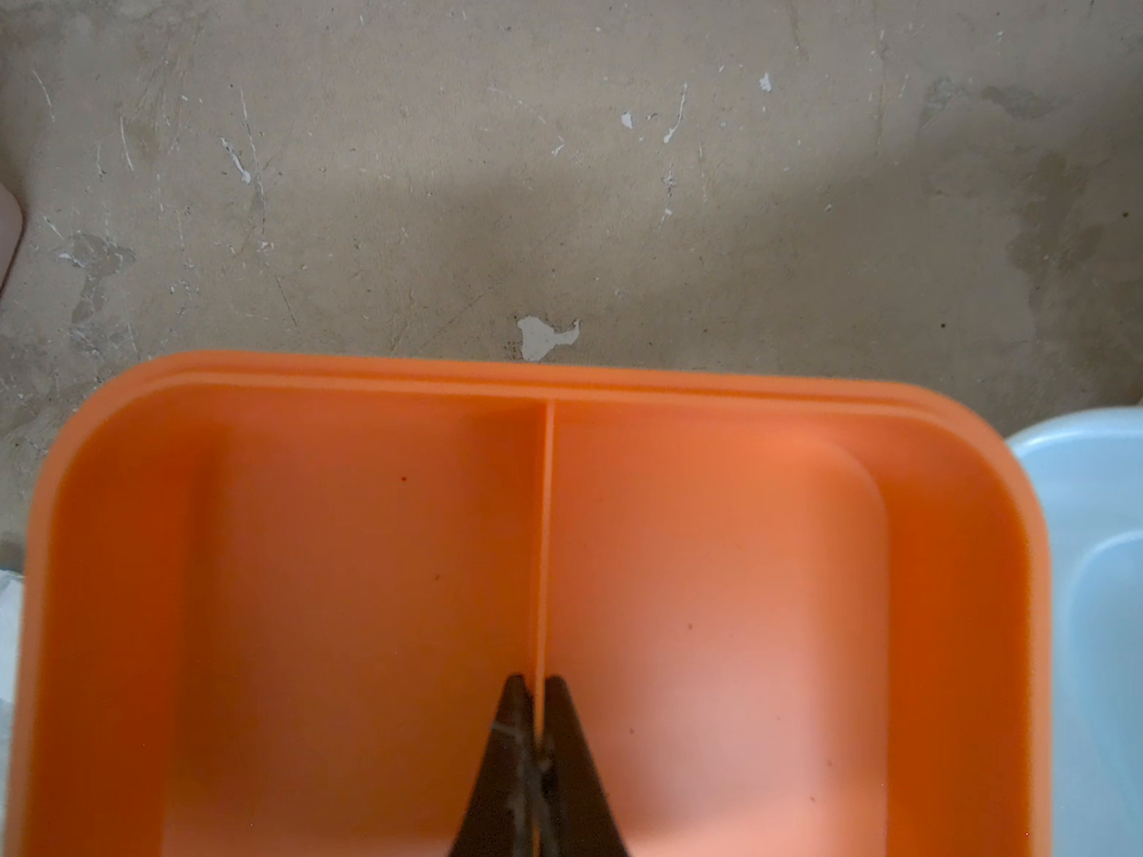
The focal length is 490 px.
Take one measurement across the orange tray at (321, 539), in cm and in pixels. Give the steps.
True size ~ 16.1 cm
Opposite edges: (25, 611), (1048, 611)
Size in the image = 1048 - 25 = 1023 px
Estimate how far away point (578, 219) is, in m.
0.24
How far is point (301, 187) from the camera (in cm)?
24.3
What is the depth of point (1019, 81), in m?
0.24
